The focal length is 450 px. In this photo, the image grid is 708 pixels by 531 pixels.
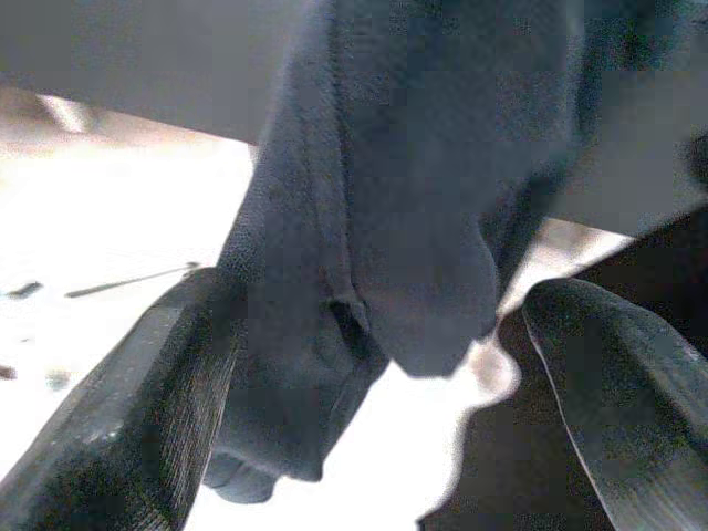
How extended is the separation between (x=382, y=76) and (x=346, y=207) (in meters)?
0.032

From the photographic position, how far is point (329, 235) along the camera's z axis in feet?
0.381

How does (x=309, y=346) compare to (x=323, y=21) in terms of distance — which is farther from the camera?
(x=309, y=346)

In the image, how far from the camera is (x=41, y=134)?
3.147 ft

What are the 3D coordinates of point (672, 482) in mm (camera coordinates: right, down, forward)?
(43, 30, 61)

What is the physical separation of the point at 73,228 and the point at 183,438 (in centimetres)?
96.7

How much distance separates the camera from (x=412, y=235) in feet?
0.400

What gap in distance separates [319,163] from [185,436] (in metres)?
0.063

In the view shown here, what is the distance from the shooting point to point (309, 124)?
0.098m

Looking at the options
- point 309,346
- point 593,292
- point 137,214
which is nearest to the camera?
point 593,292

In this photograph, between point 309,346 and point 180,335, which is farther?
point 309,346

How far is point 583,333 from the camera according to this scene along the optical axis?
0.082 m

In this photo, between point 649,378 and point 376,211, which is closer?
point 649,378

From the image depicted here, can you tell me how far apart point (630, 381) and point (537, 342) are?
0.033 metres

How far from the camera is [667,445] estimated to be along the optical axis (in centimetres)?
6.0

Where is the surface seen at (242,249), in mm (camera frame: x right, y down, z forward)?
(-28, -4, 110)

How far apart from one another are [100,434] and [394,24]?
3.39 inches

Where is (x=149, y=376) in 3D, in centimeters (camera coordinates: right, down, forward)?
(-2.8, 1.5, 6.1)

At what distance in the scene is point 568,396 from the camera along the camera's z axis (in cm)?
8.6

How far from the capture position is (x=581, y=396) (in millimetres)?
82

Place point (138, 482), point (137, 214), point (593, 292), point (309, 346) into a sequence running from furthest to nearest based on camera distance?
point (137, 214), point (309, 346), point (593, 292), point (138, 482)

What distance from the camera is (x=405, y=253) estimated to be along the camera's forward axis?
0.412ft

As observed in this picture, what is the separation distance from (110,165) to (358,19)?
1.005 metres
